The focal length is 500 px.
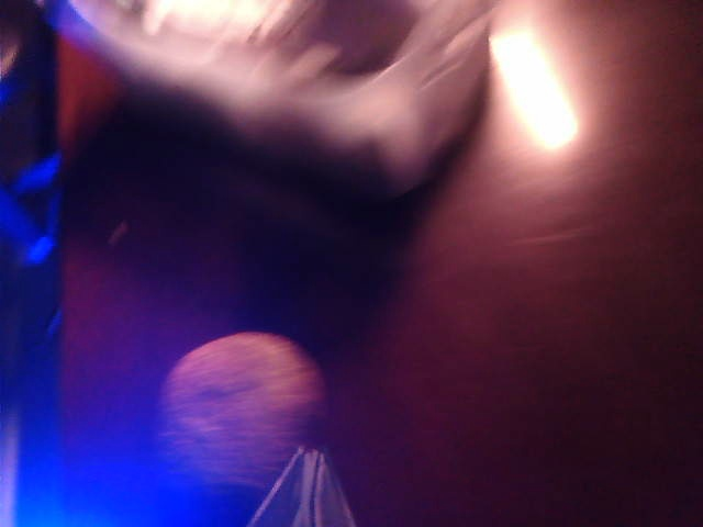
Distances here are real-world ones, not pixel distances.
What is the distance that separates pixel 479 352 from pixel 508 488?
5.5cm

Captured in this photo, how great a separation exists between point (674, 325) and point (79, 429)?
279 mm

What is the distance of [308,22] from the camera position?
220mm

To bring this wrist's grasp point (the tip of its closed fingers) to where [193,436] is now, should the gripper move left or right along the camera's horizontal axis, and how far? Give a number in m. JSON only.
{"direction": "left", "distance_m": 0.068}

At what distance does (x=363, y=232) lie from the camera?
10.37 inches

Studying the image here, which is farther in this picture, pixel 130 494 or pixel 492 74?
pixel 492 74

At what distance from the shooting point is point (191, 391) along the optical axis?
245 mm

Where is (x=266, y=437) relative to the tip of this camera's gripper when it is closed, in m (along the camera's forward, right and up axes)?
(0.132, -0.033, -0.043)

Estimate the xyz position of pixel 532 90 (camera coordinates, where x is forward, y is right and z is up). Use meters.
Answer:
(0.276, 0.096, 0.094)

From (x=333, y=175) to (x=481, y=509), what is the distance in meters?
0.167

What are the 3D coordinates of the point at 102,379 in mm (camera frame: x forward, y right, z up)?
(258, -131, -60)

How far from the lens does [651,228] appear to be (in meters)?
0.231

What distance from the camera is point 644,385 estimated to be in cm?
20.3

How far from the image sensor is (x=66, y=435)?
249 millimetres

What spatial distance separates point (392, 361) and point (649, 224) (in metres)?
0.134

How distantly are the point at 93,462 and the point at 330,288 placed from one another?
0.140m

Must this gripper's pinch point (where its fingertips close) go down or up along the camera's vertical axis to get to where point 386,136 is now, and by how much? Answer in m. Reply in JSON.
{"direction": "up", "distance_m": 0.092}

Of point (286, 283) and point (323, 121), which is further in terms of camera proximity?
point (286, 283)

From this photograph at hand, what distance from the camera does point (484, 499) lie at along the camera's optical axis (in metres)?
0.198

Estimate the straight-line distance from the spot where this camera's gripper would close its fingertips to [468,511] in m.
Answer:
0.130

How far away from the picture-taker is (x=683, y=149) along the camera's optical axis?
24.2cm

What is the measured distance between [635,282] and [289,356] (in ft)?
0.529

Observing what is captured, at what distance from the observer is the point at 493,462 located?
203 millimetres

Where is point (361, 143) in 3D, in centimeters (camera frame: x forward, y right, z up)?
(22.0, 0.2, 5.2)

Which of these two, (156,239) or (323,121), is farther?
(156,239)
